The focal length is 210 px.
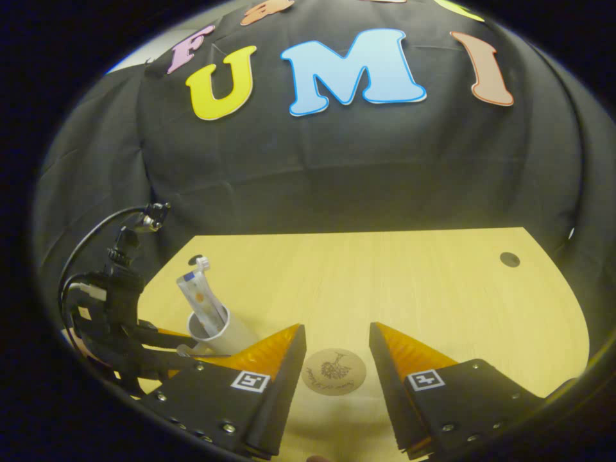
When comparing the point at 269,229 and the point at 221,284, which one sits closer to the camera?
the point at 221,284

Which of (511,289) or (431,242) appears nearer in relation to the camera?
(511,289)

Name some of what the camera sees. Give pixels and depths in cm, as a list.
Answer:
- coaster (333,371): 22.1 cm
- cup (220,330): 23.7 cm

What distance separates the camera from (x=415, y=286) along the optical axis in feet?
1.08

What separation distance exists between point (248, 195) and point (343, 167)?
1.127 feet

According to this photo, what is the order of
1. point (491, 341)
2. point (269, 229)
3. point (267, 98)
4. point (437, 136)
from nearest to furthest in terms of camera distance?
point (491, 341), point (437, 136), point (267, 98), point (269, 229)

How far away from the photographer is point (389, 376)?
2.89 inches

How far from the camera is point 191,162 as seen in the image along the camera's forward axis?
2.199ft

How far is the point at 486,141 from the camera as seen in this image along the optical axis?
1.074 ft

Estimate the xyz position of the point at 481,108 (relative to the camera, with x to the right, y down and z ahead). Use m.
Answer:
(0.412, -0.366, 0.281)

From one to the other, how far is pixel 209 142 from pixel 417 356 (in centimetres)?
80.7

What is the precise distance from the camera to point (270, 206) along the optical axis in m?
0.68

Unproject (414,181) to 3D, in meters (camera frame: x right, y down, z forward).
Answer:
(0.272, -0.150, 0.469)

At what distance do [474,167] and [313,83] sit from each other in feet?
1.65

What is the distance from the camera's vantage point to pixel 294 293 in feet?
1.27

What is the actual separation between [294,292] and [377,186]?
1.211 ft

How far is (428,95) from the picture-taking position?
0.33 m

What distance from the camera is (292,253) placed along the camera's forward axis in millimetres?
519
